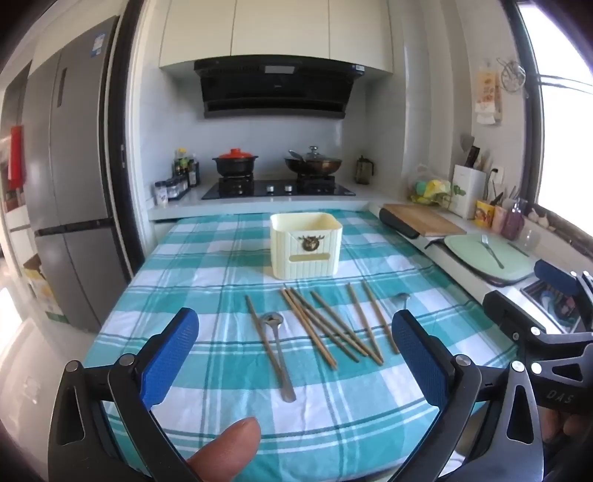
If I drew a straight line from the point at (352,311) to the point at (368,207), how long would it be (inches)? 27.5 inches
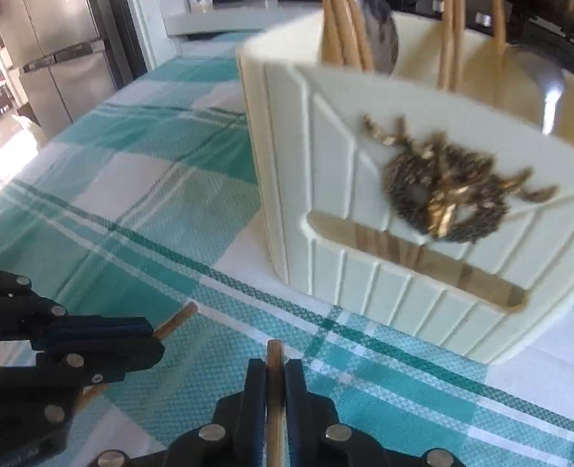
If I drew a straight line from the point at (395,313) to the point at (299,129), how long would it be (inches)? 3.8 inches
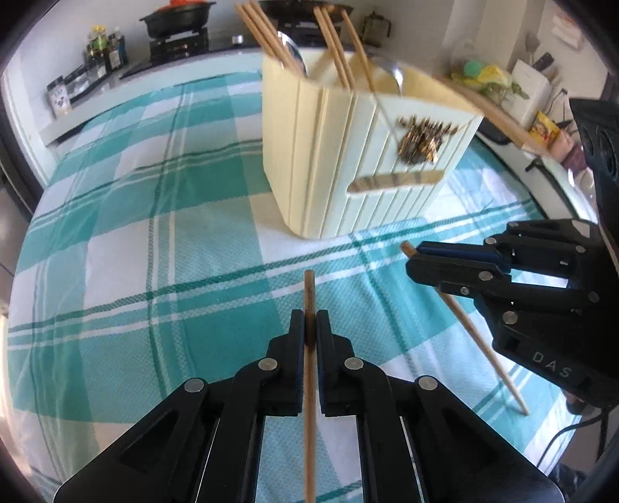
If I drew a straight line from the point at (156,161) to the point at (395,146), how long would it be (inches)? 10.5 inches
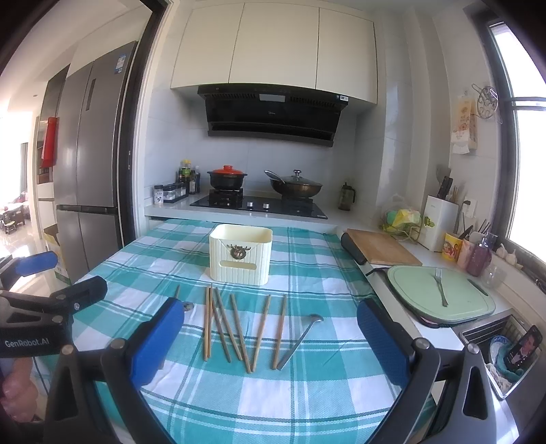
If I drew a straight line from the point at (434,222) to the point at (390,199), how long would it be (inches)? 12.0 inches
